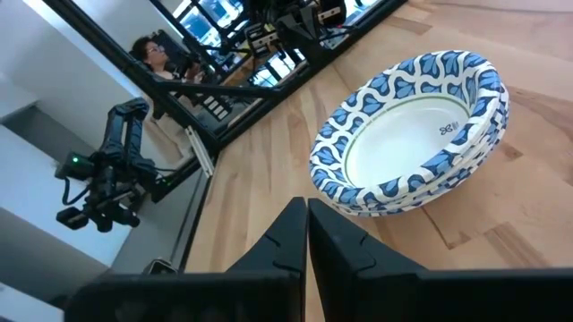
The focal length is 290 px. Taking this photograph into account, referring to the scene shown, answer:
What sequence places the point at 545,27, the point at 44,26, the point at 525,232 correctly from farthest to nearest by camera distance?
the point at 44,26, the point at 545,27, the point at 525,232

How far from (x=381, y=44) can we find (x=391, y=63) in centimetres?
10.6

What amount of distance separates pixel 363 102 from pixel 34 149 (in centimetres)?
407.3

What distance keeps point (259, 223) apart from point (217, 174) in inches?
11.83

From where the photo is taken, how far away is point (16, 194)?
297.2cm

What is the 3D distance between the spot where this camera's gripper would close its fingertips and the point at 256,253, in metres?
0.047

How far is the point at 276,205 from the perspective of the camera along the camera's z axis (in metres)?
0.421

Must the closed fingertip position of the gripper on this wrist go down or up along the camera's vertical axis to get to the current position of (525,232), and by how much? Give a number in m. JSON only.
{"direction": "down", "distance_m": 0.029}

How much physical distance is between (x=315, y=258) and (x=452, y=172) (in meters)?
0.144

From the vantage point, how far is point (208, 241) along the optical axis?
484mm

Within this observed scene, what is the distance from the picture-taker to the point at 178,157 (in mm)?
871

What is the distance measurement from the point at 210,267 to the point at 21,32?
12.898 feet

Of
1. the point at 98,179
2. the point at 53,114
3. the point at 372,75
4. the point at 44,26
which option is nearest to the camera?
the point at 372,75

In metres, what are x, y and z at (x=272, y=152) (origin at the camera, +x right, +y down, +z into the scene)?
(-0.025, -0.016, 0.561)

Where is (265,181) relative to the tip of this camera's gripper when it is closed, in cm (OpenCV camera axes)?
(-4.4, 1.6, 38.8)

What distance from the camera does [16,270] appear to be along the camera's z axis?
3180mm

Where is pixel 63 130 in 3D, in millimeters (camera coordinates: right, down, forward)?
(-2700, -373, 3510)

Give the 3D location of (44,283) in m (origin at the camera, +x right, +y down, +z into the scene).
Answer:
(-2.738, 1.390, 3.283)

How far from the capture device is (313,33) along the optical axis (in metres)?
0.503

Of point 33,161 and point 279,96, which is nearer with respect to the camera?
point 279,96

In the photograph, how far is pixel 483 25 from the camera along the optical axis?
378 millimetres

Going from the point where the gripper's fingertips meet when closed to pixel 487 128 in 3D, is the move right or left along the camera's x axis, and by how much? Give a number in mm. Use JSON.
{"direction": "right", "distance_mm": 121}

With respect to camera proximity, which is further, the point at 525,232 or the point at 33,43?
the point at 33,43

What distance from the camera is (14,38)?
9.781 ft

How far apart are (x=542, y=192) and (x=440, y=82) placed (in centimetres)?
12.2

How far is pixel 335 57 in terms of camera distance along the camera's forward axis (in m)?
0.688
